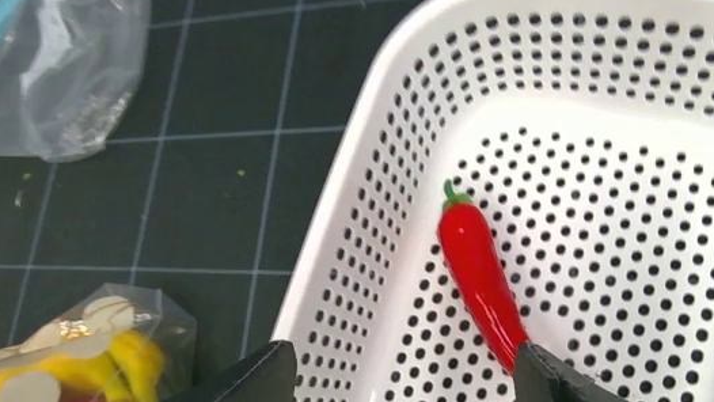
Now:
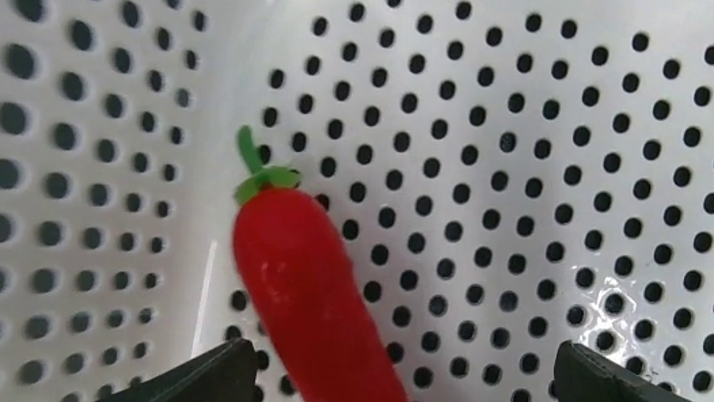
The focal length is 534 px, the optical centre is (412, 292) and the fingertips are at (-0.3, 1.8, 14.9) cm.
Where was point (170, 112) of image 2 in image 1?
[416, 171]
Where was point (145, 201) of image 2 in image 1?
[400, 207]
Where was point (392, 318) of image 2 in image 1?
[510, 278]
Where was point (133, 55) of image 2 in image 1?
[410, 144]
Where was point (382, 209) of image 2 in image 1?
[509, 224]
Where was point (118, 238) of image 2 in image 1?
[388, 218]
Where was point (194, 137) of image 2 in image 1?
[422, 185]
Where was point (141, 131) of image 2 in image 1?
[405, 176]
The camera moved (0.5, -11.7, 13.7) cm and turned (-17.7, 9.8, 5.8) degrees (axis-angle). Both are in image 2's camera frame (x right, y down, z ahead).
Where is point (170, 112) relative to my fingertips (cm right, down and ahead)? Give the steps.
Same point in image 1: (416, 171)
Lens distortion: small
Corrected for the turn = (416, 171) rotated by (17.7, -9.8, -5.8) degrees = (294, -21)
Parallax in y = -21 - 112 = -133 px
Pixels from centre = -21 - 292 = -313 px
Depth = (focal length × move down - pixels from centre × move ahead) / parallax = (534 × (-11.7) - (-313) × 13.7) / (-133) = (-6247.8 - (-4288.1)) / (-133) = -1959.7 / (-133) = 14.7 cm
Right of the camera = (x - centre x) × depth / focal length = (170 - 412) × 14.7 / 534 = -6.7 cm
Down from the camera = (y - centre y) × depth / focal length = (112 - 292) × 14.7 / 534 = -5.0 cm
From the fingertips = (right, down, depth) - fingertips = (-6.7, -5.0, 14.7) - (-0.3, 1.8, 14.9) = (-6.4, -6.8, -0.2) cm
Is that point where the fingertips would close? no
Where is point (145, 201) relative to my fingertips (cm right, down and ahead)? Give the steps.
Same point in image 1: (400, 207)
Lens distortion: small
Corrected for the turn = (400, 207) rotated by (17.7, -9.8, -5.8) degrees = (282, 26)
Parallax in y = 26 - 201 = -175 px
Pixels from centre = 26 - 292 = -266 px
Depth = (focal length × move down - pixels from centre × move ahead) / parallax = (534 × (-11.7) - (-266) × 13.7) / (-175) = (-6247.8 - (-3644.2)) / (-175) = -2603.6 / (-175) = 14.9 cm
Right of the camera = (x - centre x) × depth / focal length = (145 - 412) × 14.9 / 534 = -7.5 cm
Down from the camera = (y - centre y) × depth / focal length = (201 - 292) × 14.9 / 534 = -2.5 cm
From the fingertips = (right, down, depth) - fingertips = (-7.5, -2.5, 14.9) - (-0.3, 1.8, 14.9) = (-7.2, -4.3, 0.0) cm
Is that point where the fingertips would close? no
